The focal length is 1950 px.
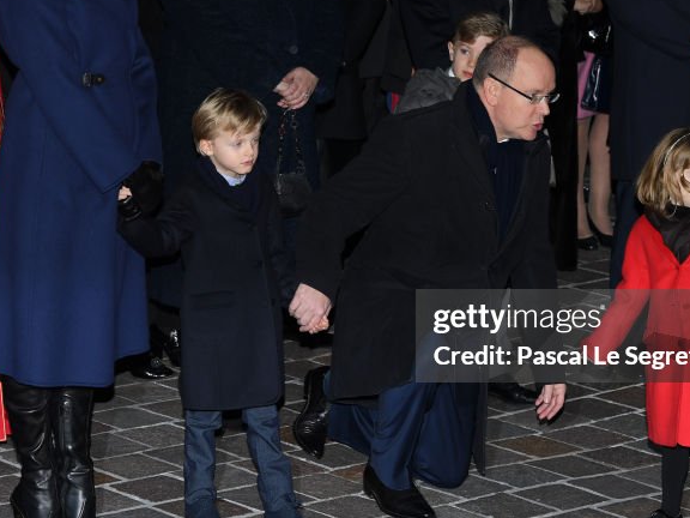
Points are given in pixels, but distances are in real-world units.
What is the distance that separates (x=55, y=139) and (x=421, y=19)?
273 centimetres

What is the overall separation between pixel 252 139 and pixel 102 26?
68 cm

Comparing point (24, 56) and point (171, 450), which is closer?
point (24, 56)

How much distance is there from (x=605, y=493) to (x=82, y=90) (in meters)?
2.42

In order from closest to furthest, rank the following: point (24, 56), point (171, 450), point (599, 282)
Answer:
1. point (24, 56)
2. point (171, 450)
3. point (599, 282)

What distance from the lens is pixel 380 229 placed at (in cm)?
686

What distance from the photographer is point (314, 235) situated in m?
6.58

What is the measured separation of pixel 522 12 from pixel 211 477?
2933mm

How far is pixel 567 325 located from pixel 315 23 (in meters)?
2.10

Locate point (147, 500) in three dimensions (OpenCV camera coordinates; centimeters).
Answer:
(-68, 84, 677)

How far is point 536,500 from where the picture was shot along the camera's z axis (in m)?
6.87

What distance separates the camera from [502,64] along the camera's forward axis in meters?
6.56

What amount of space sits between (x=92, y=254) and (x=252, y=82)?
1.82m

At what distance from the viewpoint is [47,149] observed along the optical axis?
6.01 metres

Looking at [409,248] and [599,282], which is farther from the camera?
[599,282]

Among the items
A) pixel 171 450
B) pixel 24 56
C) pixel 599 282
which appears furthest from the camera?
pixel 599 282

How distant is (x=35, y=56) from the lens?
5900 millimetres

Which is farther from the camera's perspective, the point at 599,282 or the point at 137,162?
the point at 599,282

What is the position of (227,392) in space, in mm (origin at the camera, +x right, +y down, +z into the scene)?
(-388, 439, 6411)

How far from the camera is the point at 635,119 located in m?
8.93

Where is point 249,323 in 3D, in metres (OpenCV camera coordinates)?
(-0.32, 0.21, 6.45)

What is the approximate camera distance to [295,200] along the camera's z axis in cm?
733

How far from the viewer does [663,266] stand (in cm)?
656
